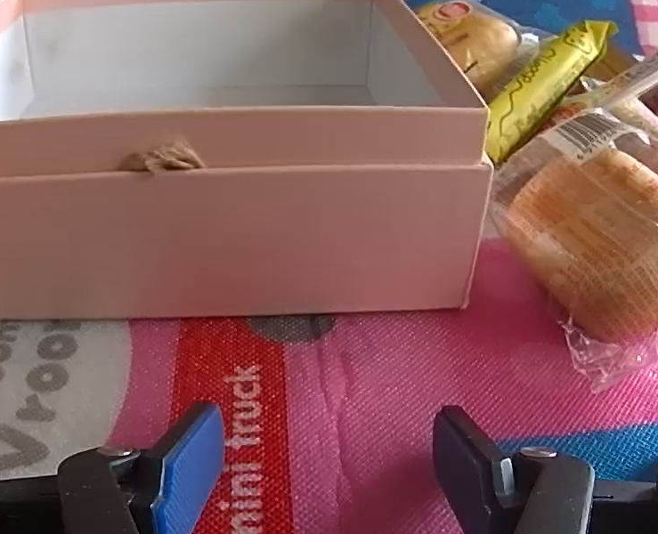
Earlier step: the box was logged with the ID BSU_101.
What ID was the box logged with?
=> The box was logged with the ID BSU_101.
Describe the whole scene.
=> A pink box with a pale interior and a bit of twine on its front stands open on a brightly coloured cloth. To its right are several wrapped food items, including one in a yellow-green wrapper. Two dark gripper fingers reach in from the bottom of the view, and the left one has a blue pad.
Work out how far the spot at pixel (x=256, y=69) is from the camera's viewpoint. Report lengths in centimetres.
=> About 34.2cm.
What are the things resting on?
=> They are resting on a colourful fabric with pink, red and blue areas and printed words.
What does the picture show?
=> An open pink box sits on a colourful printed cloth beside some packaged snacks, with two gripper fingers at the bottom edge.
I'm wondering how far the box @ (x=163, y=173) is from the spot at pixel (x=637, y=168). Report lengths in centimetres.
=> About 14.0cm.
